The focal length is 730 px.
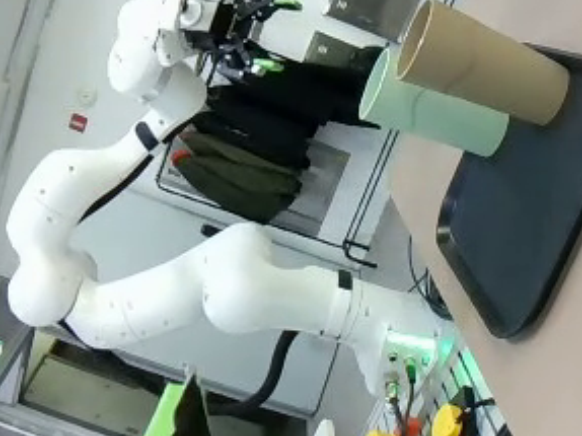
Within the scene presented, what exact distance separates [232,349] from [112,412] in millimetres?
887

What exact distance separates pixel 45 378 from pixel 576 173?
4.53 meters

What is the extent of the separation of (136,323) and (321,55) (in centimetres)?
347.6

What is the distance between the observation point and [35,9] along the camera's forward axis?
4.15 metres

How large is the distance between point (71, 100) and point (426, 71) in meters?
4.30

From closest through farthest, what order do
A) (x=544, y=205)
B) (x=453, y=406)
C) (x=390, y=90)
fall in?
(x=544, y=205), (x=390, y=90), (x=453, y=406)

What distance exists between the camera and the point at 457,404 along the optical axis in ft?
3.27

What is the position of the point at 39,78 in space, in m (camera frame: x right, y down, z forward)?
(-1.663, -0.890, 4.578)

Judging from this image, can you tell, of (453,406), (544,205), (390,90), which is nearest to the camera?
(544,205)

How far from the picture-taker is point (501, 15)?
94.5 cm

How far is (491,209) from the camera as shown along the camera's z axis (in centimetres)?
75.5

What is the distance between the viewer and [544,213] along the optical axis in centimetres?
63.1

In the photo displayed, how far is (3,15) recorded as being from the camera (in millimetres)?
3735

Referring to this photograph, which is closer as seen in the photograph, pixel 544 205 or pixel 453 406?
pixel 544 205

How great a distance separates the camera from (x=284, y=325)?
3.757 ft

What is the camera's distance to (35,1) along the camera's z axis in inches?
162.44

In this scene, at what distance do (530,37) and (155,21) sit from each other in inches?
20.66

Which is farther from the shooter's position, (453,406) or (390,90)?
(453,406)

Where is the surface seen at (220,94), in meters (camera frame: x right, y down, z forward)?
(-0.420, -0.712, 4.225)

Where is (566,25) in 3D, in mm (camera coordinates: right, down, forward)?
(291, -206, 725)

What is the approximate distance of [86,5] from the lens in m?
4.43

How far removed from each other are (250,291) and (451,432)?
14.28 inches
